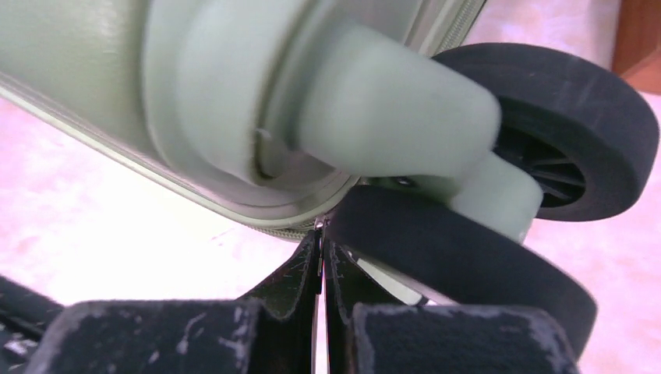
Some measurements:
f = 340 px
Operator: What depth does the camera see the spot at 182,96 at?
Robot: ~8.9 cm
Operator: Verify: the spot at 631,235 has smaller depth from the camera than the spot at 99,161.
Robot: Yep
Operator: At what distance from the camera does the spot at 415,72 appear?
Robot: ~8.7 cm
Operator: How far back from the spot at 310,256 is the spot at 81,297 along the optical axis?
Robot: ~16.7 cm
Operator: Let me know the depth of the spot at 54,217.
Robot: ~29.0 cm
